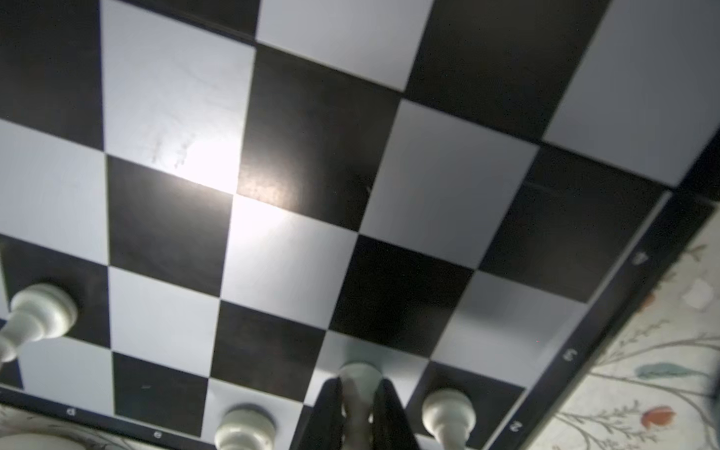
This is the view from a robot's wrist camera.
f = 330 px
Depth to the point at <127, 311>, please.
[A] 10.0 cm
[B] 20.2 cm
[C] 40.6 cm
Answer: A
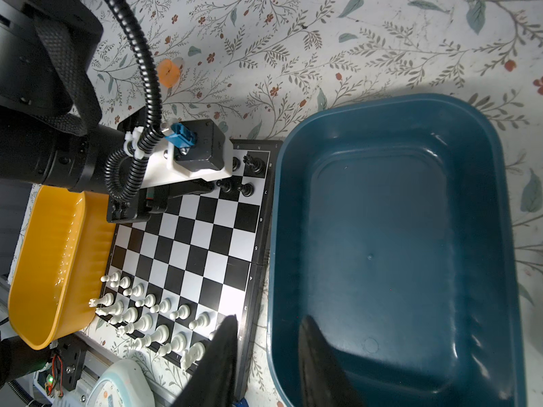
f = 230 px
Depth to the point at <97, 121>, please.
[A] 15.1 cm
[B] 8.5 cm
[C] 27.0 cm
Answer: A
